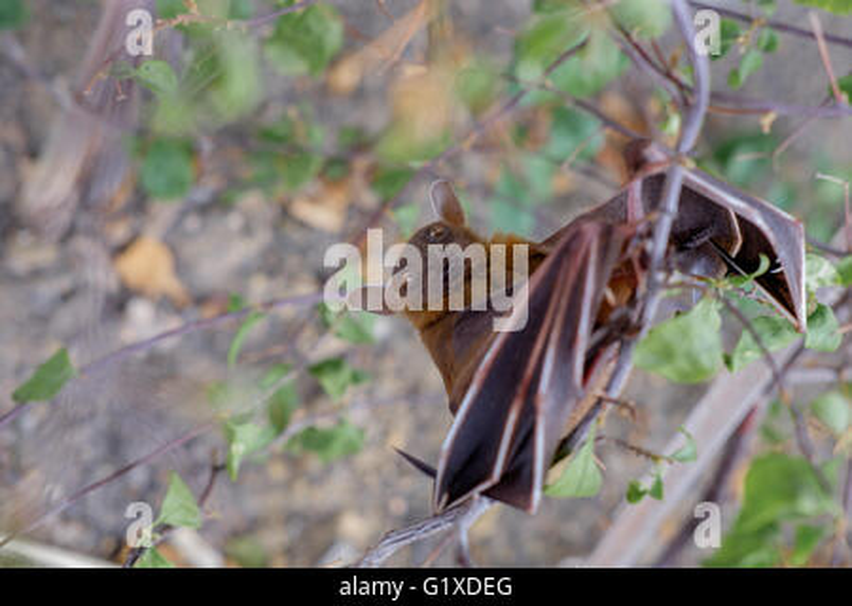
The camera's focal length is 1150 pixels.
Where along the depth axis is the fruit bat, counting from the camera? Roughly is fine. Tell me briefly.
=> The fruit bat sits about 27 centimeters away.
